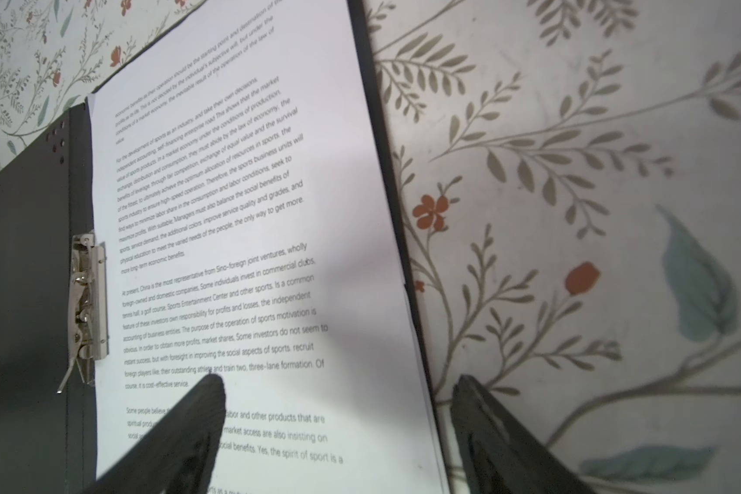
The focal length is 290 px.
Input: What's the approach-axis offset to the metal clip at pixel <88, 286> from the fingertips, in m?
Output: about 0.10 m
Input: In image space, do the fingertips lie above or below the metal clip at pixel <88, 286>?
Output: below
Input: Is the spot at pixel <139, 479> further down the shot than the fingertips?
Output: yes
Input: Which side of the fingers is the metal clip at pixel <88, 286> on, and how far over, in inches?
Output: left 7 in
